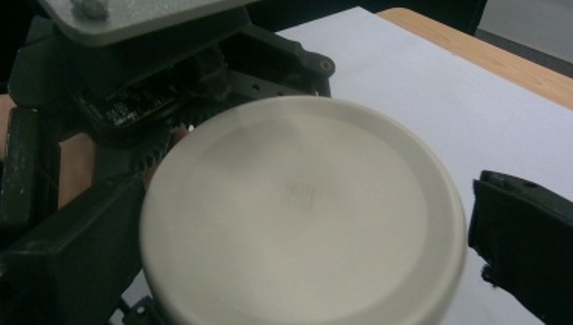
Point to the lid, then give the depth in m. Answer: (299, 215), 0.076 meters
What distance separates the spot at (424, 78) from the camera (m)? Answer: I'd say 0.405 meters.
